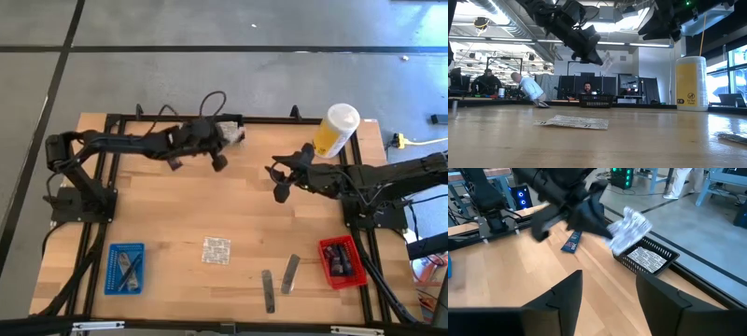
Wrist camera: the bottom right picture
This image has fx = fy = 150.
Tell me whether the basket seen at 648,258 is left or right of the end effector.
right
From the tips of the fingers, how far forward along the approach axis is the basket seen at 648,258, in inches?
11.6 inches
